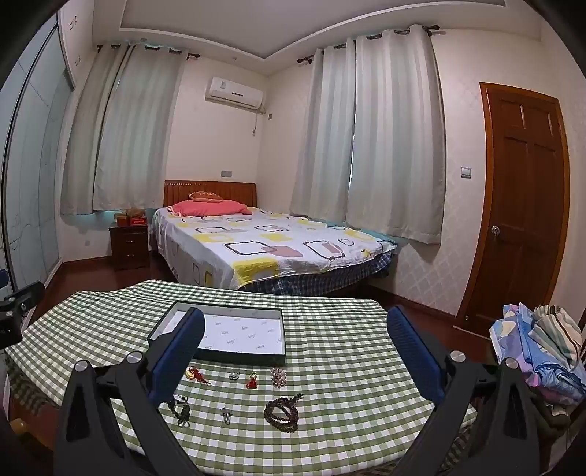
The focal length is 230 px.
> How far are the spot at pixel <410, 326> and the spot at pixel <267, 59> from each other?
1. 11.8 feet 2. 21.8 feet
1
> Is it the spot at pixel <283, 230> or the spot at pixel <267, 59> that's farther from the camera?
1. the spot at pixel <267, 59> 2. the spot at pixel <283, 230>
1
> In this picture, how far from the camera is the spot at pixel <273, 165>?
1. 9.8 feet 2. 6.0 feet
1
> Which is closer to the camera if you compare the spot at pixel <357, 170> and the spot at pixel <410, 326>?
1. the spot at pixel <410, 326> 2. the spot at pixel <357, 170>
1
